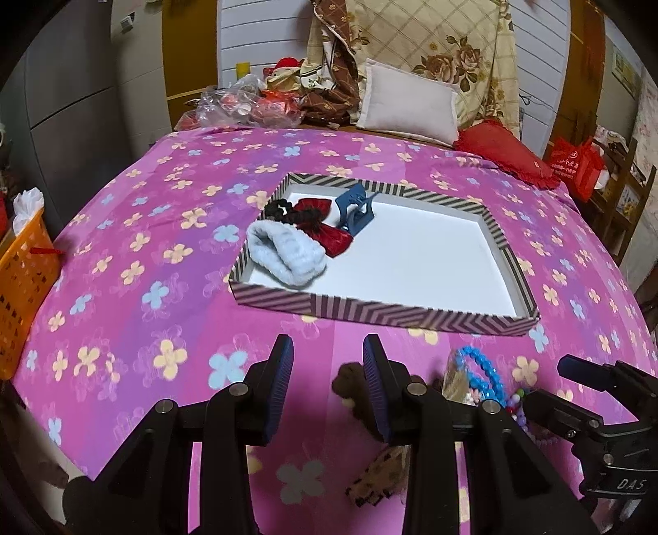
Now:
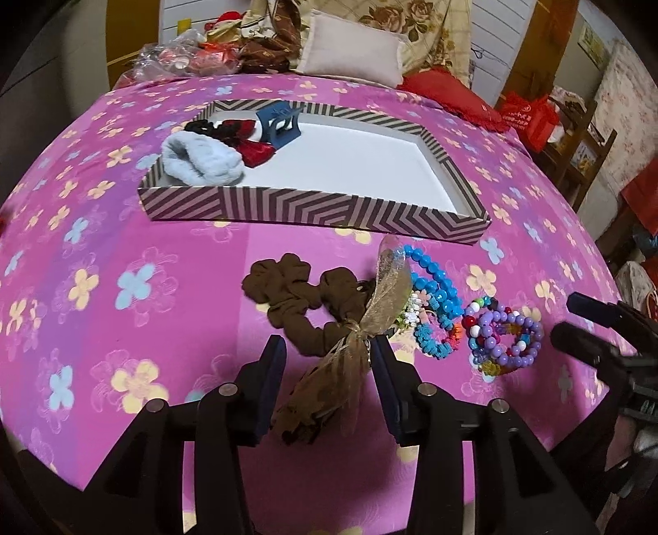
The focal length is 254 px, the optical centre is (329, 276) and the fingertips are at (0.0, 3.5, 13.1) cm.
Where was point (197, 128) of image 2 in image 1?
[278, 210]
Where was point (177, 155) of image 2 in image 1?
[261, 241]
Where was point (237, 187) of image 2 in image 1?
[329, 296]
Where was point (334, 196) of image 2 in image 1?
[413, 309]
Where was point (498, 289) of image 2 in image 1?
[539, 377]
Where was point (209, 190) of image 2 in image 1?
[302, 295]
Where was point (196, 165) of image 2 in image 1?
[284, 260]
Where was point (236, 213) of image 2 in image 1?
[323, 312]
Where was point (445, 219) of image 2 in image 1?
[501, 321]
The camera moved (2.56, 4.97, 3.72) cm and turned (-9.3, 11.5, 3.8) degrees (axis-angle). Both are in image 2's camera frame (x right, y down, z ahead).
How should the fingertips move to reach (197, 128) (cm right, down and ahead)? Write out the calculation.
Same point in image 1: (278, 210)
Lens distortion: too large to triangulate
Depth ~ 21.4 cm
Right of the camera ~ -14.4 cm
Down from the camera ~ -16.2 cm
Offset = (right, down, depth) - fingertips = (-14.4, -16.2, 21.4) - (0.0, 3.5, 13.1) = (-14.4, -19.7, 8.3) cm
Between the fingers? no
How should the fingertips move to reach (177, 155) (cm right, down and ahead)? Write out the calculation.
Same point in image 1: (261, 241)
Lens distortion: too large to triangulate
Depth ~ 19.3 cm
Right of the camera ~ -14.7 cm
Down from the camera ~ -11.7 cm
Offset = (right, down, depth) - fingertips = (-14.7, -11.7, 19.3) - (0.0, 3.5, 13.1) = (-14.7, -15.2, 6.2) cm
Between the fingers? no
